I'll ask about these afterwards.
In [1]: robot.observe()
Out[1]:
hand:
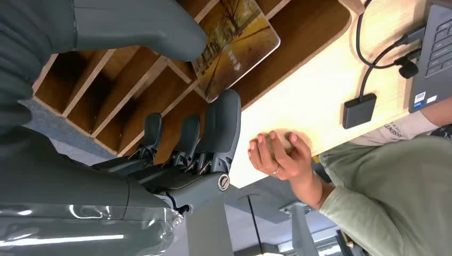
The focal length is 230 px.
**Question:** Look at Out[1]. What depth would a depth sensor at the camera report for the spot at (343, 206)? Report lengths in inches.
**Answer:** 20.6 inches

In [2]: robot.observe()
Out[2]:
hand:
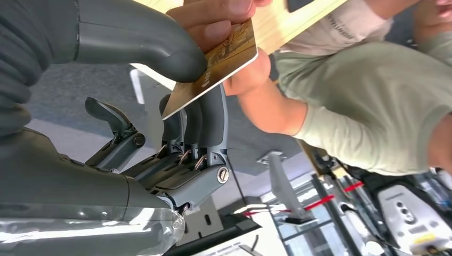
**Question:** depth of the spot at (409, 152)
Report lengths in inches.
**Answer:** 21.2 inches

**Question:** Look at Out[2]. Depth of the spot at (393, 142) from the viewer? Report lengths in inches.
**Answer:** 21.2 inches

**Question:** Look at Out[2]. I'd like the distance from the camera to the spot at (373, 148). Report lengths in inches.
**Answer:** 21.2 inches

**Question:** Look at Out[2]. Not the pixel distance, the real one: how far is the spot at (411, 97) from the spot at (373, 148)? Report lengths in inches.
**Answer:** 6.1 inches

